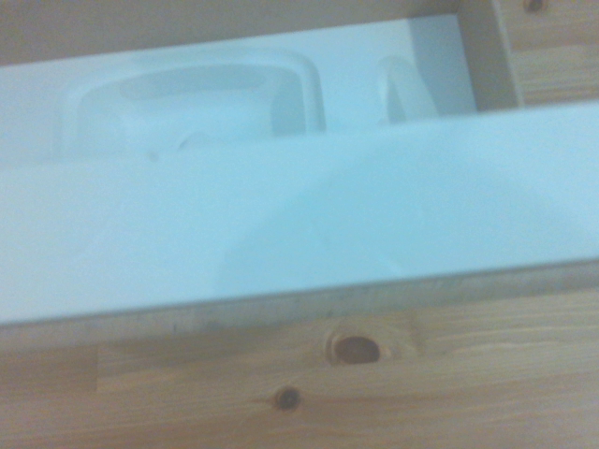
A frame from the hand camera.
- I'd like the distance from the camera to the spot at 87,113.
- The distance from the camera to the spot at 87,113 is 0.438 meters.
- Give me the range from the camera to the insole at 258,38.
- No insole in view, so I can't say.
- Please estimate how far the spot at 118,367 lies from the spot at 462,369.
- The real-world distance between the spot at 118,367 and the spot at 462,369 is approximately 0.245 meters.
